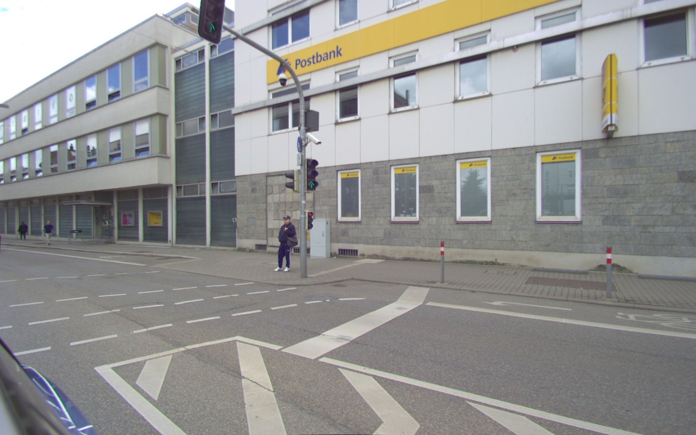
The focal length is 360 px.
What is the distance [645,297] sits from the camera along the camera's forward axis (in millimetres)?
6834

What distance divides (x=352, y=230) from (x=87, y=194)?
80.9 feet

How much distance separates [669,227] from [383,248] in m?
7.70

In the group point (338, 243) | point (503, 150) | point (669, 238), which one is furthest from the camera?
point (338, 243)

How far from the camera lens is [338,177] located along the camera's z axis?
45.9ft

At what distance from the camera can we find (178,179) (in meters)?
21.5

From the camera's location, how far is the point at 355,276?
9.92 meters

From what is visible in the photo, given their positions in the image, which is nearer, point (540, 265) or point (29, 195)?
point (540, 265)

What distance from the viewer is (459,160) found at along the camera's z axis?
1145cm

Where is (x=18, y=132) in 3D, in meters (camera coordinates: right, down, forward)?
(-30.77, -7.76, 34.34)

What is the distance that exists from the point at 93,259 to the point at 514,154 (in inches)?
709

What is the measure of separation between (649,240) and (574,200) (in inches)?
72.2

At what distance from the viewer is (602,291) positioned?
7432mm

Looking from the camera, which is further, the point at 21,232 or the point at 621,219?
the point at 21,232

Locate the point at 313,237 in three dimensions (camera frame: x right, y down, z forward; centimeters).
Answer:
(-115, 83, 1419)

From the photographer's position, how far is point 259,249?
1663cm

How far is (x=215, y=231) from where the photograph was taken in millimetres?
19535

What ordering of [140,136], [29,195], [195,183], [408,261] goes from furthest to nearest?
1. [29,195]
2. [140,136]
3. [195,183]
4. [408,261]

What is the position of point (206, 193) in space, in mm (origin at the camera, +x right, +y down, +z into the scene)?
(-7454, -1242, 19808)

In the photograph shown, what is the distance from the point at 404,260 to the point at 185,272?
7214 mm

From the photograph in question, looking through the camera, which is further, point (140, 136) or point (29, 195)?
point (29, 195)

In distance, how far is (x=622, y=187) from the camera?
361 inches

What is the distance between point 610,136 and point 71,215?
3565 cm
